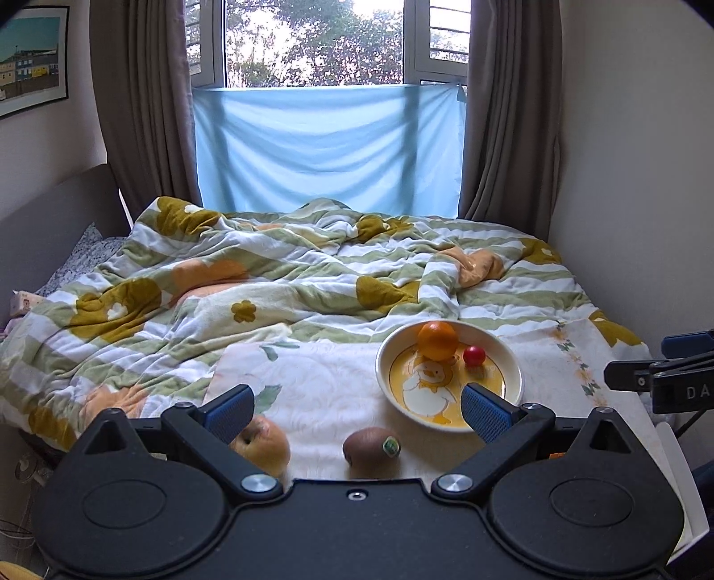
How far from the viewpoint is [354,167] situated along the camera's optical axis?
1483mm

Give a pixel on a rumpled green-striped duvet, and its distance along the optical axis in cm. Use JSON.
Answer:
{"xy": [285, 276], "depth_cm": 96.4}

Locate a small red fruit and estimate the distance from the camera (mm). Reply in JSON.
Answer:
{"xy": [474, 355], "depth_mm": 440}

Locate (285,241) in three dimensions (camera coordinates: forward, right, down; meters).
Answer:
(1.024, -0.227, -0.225)

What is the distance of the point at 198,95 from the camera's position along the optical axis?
1200 mm

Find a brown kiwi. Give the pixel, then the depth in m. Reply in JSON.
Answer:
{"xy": [372, 448], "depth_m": 0.318}

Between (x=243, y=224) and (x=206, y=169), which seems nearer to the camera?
(x=243, y=224)

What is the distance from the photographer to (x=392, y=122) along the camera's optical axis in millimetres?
1357

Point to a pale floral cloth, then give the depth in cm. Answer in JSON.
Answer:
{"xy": [339, 384], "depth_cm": 43.7}

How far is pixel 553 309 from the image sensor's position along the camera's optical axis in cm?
86.5

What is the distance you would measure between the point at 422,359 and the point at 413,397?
70 millimetres

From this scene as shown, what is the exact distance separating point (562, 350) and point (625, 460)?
50.5cm

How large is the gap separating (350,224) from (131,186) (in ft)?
3.61

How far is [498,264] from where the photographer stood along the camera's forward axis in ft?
3.33

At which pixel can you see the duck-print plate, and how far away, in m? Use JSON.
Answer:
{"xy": [512, 370], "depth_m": 0.415}

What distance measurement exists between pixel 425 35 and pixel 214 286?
4.620 ft

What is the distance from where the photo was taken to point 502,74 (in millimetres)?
1031

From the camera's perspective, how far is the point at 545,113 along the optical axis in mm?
1103

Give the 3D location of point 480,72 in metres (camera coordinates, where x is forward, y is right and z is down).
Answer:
(1.050, 0.510, -0.994)

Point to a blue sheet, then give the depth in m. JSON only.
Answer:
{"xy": [325, 147], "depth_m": 1.422}

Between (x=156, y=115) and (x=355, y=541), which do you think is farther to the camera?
(x=156, y=115)

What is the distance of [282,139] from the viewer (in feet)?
4.56

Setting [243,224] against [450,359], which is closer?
[450,359]
